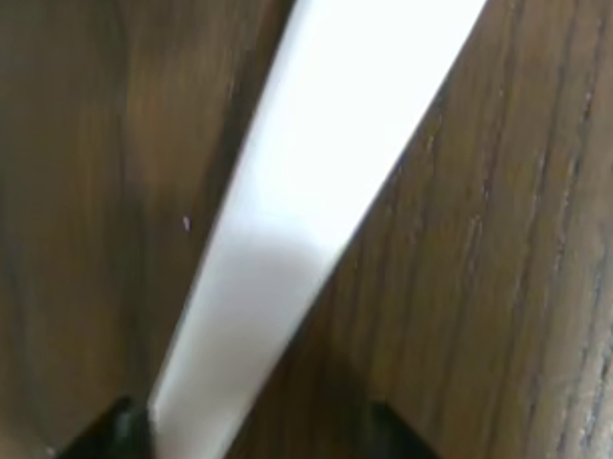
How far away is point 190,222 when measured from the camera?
0.102 metres

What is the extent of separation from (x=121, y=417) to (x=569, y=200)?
67 millimetres

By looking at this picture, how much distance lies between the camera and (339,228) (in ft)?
0.312

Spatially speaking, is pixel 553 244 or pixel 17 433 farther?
pixel 17 433

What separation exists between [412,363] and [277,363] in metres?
0.021

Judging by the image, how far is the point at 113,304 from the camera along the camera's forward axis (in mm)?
108

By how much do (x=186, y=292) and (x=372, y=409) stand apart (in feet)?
0.111

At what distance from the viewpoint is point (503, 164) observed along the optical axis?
0.295 ft

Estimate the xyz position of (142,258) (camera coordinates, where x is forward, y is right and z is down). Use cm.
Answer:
(10.5, -2.7, 0.5)

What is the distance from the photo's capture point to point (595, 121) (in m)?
0.086

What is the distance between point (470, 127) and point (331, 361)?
40 millimetres

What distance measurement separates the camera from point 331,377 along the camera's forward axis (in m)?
0.101

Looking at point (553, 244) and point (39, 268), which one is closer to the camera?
point (553, 244)

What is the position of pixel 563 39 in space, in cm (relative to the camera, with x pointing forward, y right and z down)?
(8.6, 3.2, -2.4)

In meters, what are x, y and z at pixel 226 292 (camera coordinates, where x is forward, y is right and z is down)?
(0.101, -0.013, 0.010)

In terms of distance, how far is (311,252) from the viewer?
97 millimetres

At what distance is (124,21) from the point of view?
0.099 metres

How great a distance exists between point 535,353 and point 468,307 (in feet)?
0.035

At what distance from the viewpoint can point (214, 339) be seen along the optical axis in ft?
0.337

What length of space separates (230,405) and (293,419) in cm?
1.0

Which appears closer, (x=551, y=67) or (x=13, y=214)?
(x=551, y=67)
